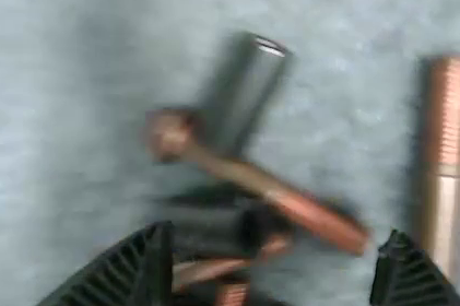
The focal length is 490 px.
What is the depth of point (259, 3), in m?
0.146
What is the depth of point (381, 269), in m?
0.112
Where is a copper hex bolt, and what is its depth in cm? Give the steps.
Pixel: (172, 127)
Edges: (149, 123), (358, 226)
Size in pixels = √((358 − 149)² + (226 − 123)²) = 233 px
Actual size ≈ 7.4 cm
Distance = focal length × actual size / size in pixels = 490 × 7.4 / 233 = 15.6 cm
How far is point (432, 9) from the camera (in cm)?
12.3
